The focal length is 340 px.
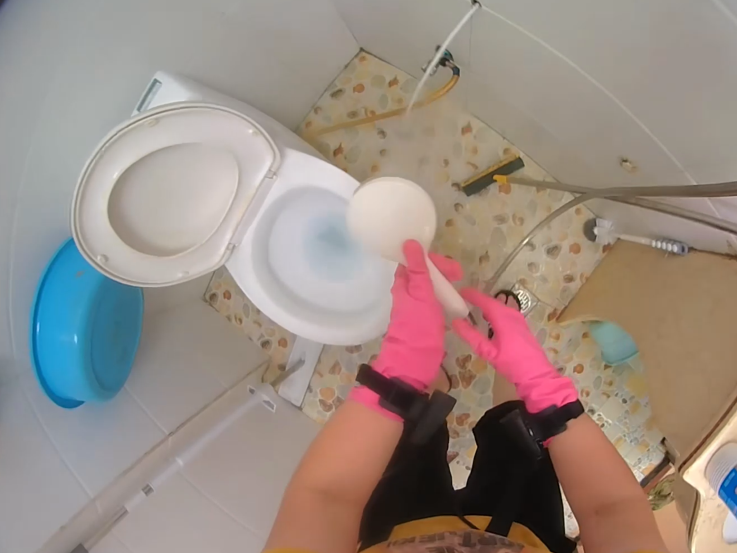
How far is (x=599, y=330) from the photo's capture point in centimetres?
77.7

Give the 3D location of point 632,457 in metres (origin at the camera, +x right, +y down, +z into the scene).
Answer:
(1.028, 0.717, 0.917)

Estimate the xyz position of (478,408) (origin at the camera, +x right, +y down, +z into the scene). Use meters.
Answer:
(0.380, 0.465, 1.101)

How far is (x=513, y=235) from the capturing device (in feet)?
3.216

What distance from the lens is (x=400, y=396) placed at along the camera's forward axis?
34.8 centimetres

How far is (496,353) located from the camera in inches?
15.25

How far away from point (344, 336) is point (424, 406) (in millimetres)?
386

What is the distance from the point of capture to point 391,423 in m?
0.340

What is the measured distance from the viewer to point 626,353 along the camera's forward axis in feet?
2.336

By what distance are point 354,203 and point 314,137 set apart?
2.845 ft

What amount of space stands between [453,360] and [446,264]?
733mm

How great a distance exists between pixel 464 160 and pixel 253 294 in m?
0.720

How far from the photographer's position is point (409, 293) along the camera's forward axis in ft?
1.226

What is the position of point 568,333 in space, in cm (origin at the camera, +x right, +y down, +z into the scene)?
(64.4, 18.0, 96.5)

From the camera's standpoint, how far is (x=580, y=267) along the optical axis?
93.6cm

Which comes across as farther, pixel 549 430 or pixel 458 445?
pixel 458 445

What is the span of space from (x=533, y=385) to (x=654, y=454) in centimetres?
122.0

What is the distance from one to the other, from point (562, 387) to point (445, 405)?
141 millimetres

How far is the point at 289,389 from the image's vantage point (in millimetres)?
1213
